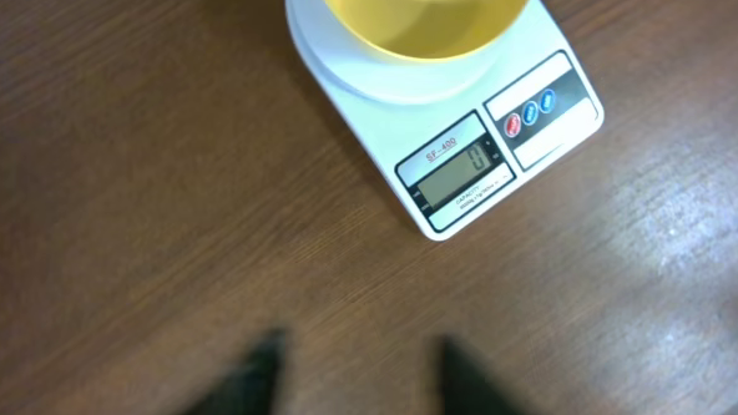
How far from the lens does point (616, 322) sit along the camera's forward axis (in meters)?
0.302

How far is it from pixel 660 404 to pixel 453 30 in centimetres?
31.5

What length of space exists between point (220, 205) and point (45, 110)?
0.441ft

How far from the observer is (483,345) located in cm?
29.5

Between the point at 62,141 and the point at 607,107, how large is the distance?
387 mm

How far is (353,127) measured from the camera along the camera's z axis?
264 mm

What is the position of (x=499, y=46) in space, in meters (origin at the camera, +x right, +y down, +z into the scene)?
(0.084, -0.103, 0.260)

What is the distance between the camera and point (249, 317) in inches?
11.16

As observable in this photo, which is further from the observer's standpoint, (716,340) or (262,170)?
(716,340)

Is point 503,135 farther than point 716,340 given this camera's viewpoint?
No

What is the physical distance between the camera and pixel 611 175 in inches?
11.75

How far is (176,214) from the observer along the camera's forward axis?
0.279 metres

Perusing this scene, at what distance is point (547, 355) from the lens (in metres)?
0.299

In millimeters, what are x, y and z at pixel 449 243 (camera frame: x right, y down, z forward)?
(58, 26, 292)

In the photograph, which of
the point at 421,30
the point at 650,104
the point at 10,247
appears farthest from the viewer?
the point at 650,104

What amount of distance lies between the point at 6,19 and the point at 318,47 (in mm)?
217

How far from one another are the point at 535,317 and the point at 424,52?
0.203 metres

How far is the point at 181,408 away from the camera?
0.282m

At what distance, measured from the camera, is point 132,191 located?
0.277 metres

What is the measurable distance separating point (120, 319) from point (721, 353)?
445 mm

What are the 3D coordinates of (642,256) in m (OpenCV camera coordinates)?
(0.205, 0.036, 0.302)

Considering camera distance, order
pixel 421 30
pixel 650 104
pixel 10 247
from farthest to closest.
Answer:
1. pixel 650 104
2. pixel 10 247
3. pixel 421 30

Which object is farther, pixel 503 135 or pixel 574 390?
pixel 574 390
